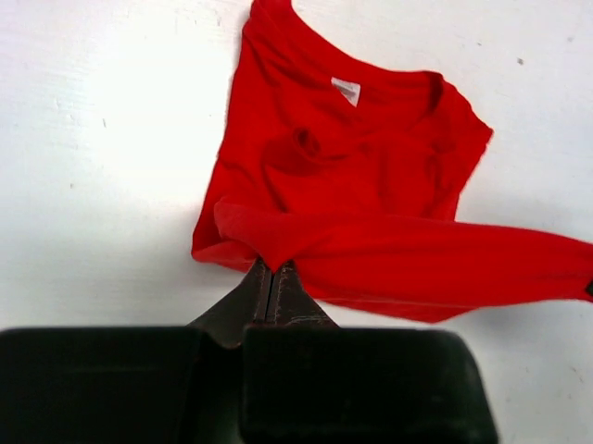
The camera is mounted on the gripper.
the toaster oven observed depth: Not in frame.
camera depth of pixel x=446, y=178: 355 mm.
pixel of the neck tag: x=347, y=90
